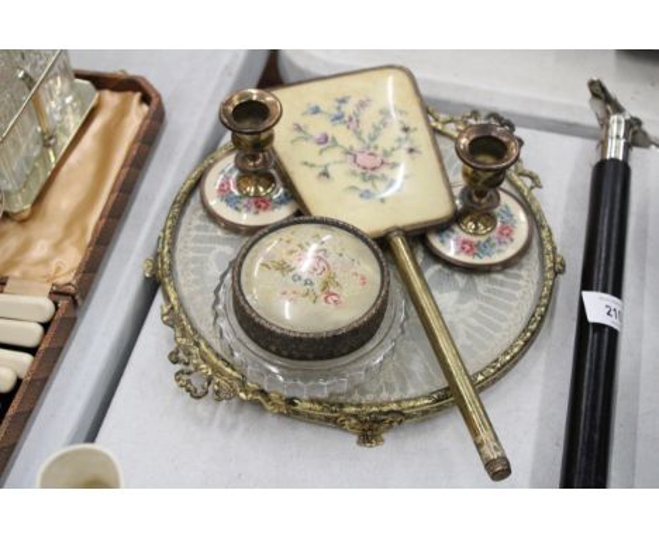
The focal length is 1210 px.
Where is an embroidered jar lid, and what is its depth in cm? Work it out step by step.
Pixel: (310, 288)
Edges: (234, 290), (387, 286)
Span in pixels = √((387 − 234)² + (290 − 286)²) = 153 px
Real span ≈ 9.4 cm
Depth = focal length × real span / span in pixels = 1210 × 9.4 / 153 = 74.3 cm
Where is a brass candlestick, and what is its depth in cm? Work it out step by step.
Pixel: (485, 203)
Edges: (479, 268), (492, 123)
Span in pixels = √((492 − 479)² + (268 − 123)²) = 146 px
Real span ≈ 9.8 cm
Depth = focal length × real span / span in pixels = 1210 × 9.8 / 146 = 81.2 cm
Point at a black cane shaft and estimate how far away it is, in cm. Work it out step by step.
Pixel: (597, 337)
Edges: (583, 486), (611, 159)
Span in pixels = √((611 − 583)² + (486 − 159)²) = 328 px
Real span ≈ 21.2 cm
Depth = focal length × real span / span in pixels = 1210 × 21.2 / 328 = 78.2 cm
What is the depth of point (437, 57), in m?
1.004
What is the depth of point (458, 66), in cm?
99.4
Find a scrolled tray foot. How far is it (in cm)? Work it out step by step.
Pixel: (371, 427)
Edges: (338, 426), (403, 421)
Span in pixels = √((403 − 338)² + (426 − 421)²) = 65 px
Real span ≈ 4.1 cm
Depth = focal length × real span / span in pixels = 1210 × 4.1 / 65 = 76.3 cm
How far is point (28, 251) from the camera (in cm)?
84.2
